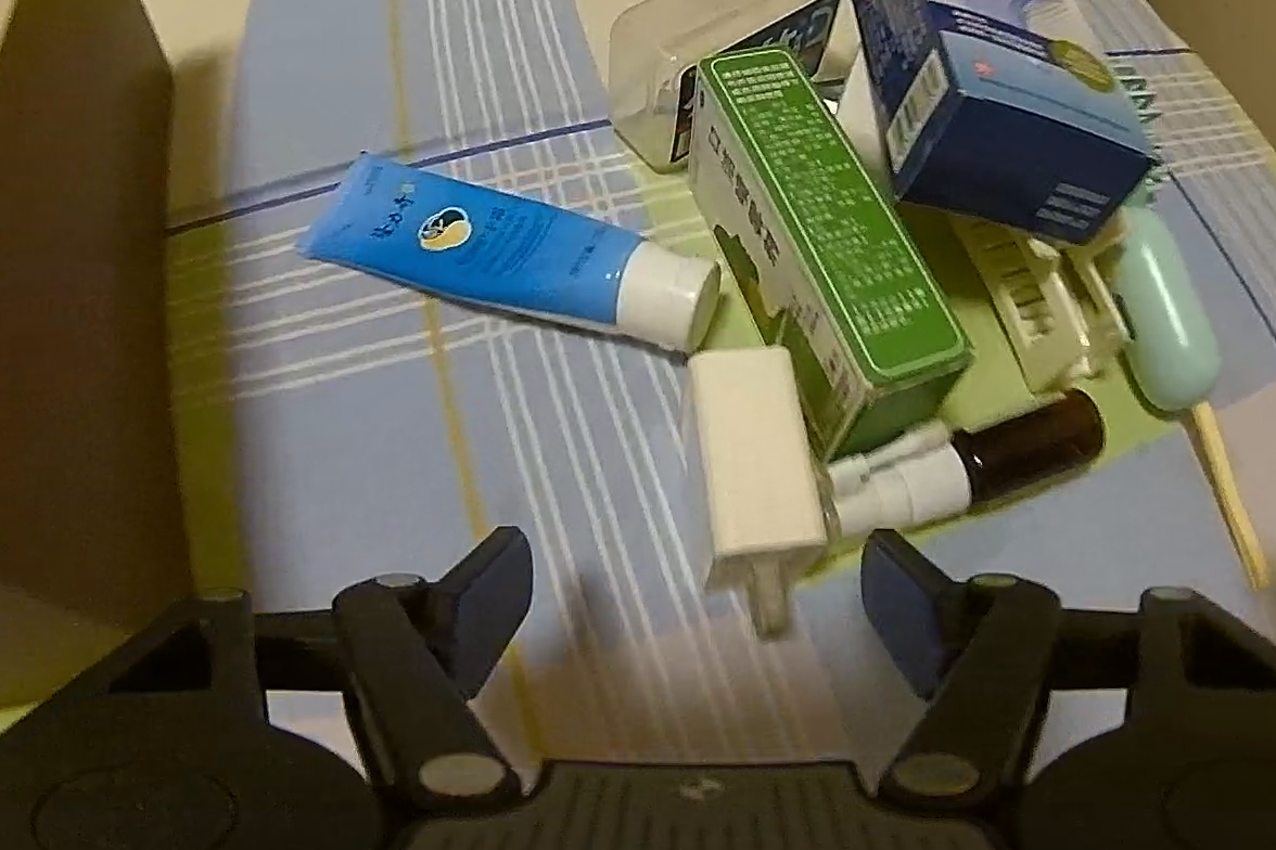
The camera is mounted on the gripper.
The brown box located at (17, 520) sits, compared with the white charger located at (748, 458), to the left in the photo.
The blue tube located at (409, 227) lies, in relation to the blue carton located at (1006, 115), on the left side of it in the image.
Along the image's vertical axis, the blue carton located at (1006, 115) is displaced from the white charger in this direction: up.
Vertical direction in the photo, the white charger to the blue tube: up.
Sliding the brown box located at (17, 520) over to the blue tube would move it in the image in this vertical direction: up.
